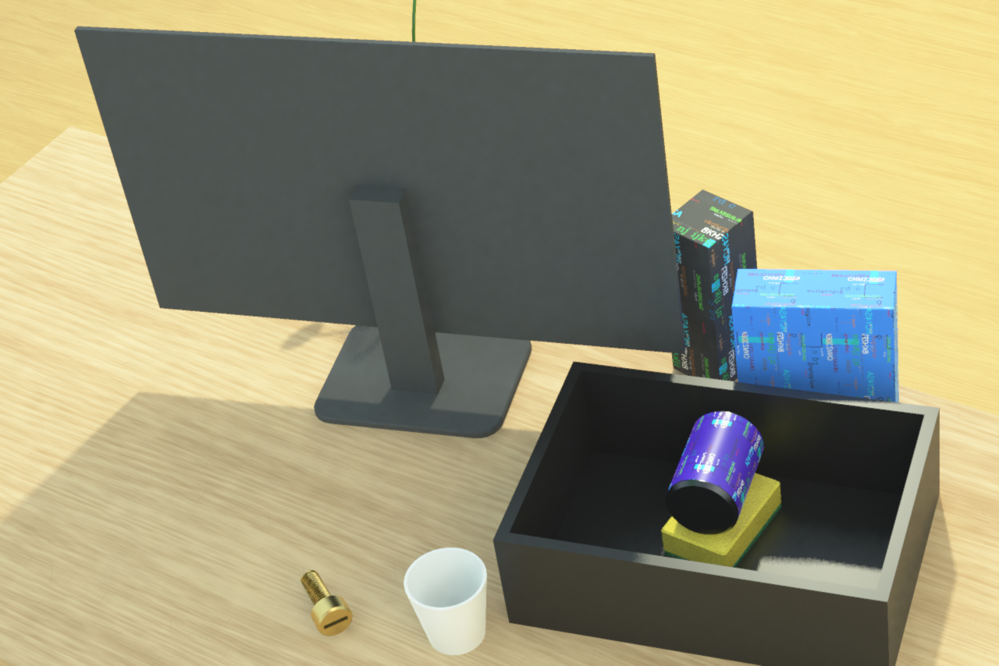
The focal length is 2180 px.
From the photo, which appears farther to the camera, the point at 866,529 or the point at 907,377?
the point at 907,377

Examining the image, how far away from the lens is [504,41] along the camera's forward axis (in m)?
4.11

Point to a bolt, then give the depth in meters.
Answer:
(326, 606), 2.166 meters

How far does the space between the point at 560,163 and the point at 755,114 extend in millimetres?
1700

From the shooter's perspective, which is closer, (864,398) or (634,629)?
(634,629)

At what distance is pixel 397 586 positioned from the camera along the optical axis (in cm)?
222.4

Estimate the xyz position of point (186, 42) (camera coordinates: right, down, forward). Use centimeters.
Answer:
(-31.9, -29.6, 221.7)

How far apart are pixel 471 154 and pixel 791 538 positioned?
0.51 m

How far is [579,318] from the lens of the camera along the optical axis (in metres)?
2.32

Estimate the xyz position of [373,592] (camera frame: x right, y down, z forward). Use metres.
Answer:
(-0.129, 0.265, 2.223)

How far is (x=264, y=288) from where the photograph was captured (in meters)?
2.43

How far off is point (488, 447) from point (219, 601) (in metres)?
0.34

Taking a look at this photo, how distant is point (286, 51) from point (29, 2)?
7.931 feet

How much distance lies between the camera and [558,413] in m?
2.21

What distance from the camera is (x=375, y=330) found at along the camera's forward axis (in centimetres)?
252.1

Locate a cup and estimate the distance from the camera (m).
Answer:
(449, 598), 2.174 m

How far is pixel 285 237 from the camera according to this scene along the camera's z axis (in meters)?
2.36

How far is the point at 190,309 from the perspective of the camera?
97.68 inches

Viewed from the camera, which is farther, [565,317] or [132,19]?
[132,19]
